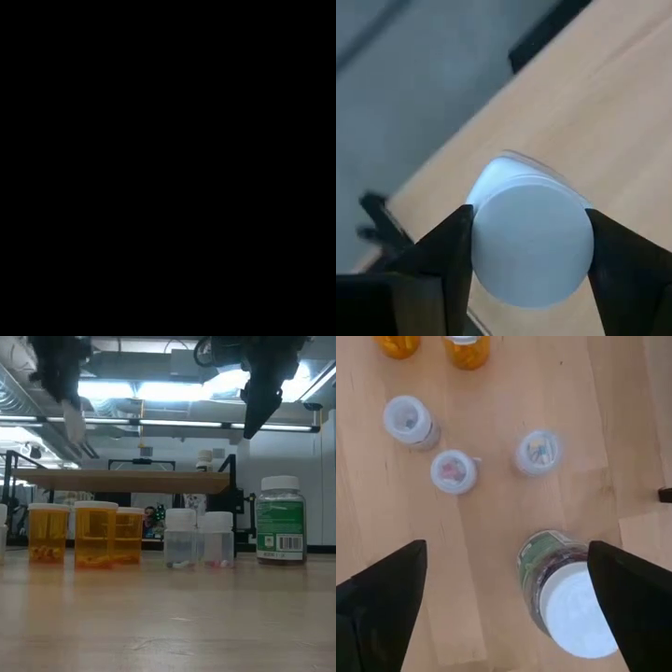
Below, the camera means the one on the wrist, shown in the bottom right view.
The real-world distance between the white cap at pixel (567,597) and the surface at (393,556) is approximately 0.11m.
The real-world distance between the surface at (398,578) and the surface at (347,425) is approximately 0.25m.
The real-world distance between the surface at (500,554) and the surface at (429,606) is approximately 0.08m.
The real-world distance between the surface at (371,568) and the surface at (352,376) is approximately 0.26m.
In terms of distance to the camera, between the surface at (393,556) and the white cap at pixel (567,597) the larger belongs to the white cap at pixel (567,597).
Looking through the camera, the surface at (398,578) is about 0.07m away.
